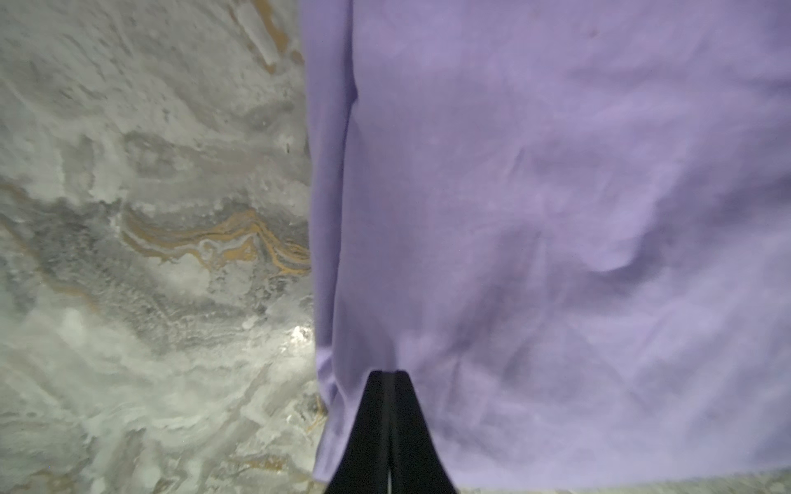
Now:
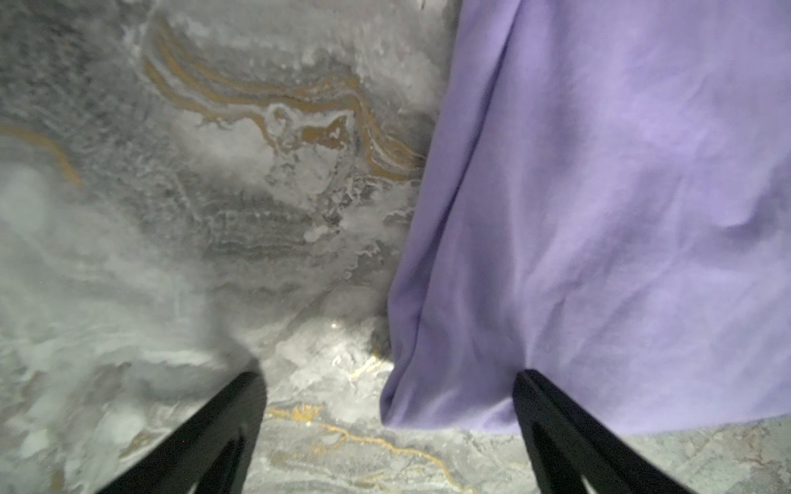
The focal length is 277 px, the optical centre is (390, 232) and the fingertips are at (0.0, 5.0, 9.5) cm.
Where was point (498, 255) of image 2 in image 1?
[382, 327]
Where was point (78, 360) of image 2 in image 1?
[114, 427]
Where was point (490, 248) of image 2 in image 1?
[374, 321]
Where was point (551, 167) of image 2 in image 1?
[402, 252]
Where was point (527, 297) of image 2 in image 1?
[425, 358]
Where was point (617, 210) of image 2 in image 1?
[487, 272]
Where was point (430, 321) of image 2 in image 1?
[343, 385]
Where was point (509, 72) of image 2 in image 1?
[346, 191]
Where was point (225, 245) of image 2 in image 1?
[190, 339]
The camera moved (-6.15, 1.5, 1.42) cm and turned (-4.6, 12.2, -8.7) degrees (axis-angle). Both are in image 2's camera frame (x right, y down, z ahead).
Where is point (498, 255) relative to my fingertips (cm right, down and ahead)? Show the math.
Same point in image 1: (382, 327)
Lens distortion: small
Without the rotation = (382, 327) rotated by (4.6, -12.2, 8.7) degrees = (310, 299)
Shift in x = 310 − 498 = -188 px
Pixels from centre = 310 − 390 = -80 px
Depth = (focal length × move right − pixels from centre × move ahead) ÷ shift = (277 × (-6.15) − (-80) × 1.42) ÷ (-188) = (-1703.55 − (-113.6)) ÷ (-188) = -1589.95 ÷ (-188) = 8.5 cm
Right of the camera = (x − centre x) × depth ÷ focal length = (498 − 390) × 8.5 ÷ 277 = 3.3 cm
Down from the camera = (y − centre y) × depth ÷ focal length = (255 − 232) × 8.5 ÷ 277 = 0.7 cm
From the fingertips = (right, down, depth) − fingertips = (3.3, 0.7, 8.5) − (0.0, 5.0, 9.5) = (3.3, -4.3, -1.0) cm
Between the fingers? no
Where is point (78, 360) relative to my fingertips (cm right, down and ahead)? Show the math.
Same point in image 1: (114, 427)
Lens distortion: small
Without the rotation = (114, 427) rotated by (4.6, -12.2, 8.7) degrees = (-51, 390)
Shift in x = -51 − 78 = -129 px
Pixels from centre = -51 − 390 = -441 px
Depth = (focal length × move right − pixels from centre × move ahead) ÷ shift = (277 × (-6.15) − (-441) × 1.42) ÷ (-129) = (-1703.55 − (-626.22)) ÷ (-129) = -1077.33 ÷ (-129) = 8.4 cm
Right of the camera ≈ -9.5 cm
Down from the camera ≈ 3.6 cm
From the fingertips = (right, down, depth) − fingertips = (-9.5, 3.6, 8.4) − (0.0, 5.0, 9.5) = (-9.5, -1.4, -1.1) cm
Between the fingers? no
